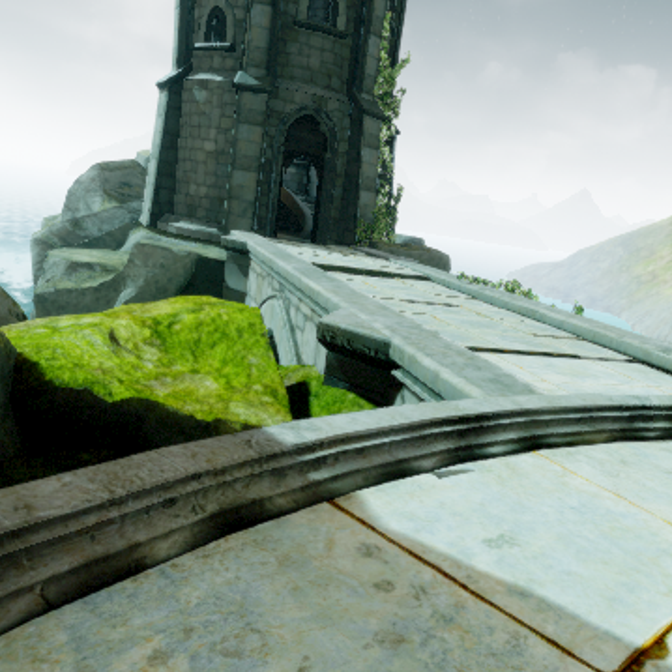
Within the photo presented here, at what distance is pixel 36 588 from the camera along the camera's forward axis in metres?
1.67

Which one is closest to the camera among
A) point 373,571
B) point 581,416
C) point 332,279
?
point 373,571

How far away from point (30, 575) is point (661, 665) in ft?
6.24

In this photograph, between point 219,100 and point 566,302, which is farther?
point 566,302

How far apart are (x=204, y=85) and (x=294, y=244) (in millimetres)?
5292

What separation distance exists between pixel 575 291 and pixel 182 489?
227 ft

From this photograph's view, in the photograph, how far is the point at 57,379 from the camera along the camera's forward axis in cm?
426

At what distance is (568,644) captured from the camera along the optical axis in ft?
5.80

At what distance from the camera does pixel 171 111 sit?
61.1 ft

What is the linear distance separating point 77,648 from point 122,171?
75.3ft

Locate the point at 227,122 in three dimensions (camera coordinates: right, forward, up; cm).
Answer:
(-300, 1757, 590)

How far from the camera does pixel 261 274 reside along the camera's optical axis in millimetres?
12643

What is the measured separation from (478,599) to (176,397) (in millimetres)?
3361

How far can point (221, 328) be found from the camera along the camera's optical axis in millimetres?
6124

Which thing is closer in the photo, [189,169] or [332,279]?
[332,279]

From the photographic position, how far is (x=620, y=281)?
6191 cm

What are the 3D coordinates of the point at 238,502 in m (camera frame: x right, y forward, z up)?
(-0.37, 2.25, -0.64)

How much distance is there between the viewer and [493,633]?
178 centimetres

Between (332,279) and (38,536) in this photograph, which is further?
(332,279)

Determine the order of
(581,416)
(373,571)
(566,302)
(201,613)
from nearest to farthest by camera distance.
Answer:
(201,613) → (373,571) → (581,416) → (566,302)

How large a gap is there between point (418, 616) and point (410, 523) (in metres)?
0.60

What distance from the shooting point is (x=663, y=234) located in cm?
6456

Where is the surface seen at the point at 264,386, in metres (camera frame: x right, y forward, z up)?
(-0.64, 5.52, -0.48)
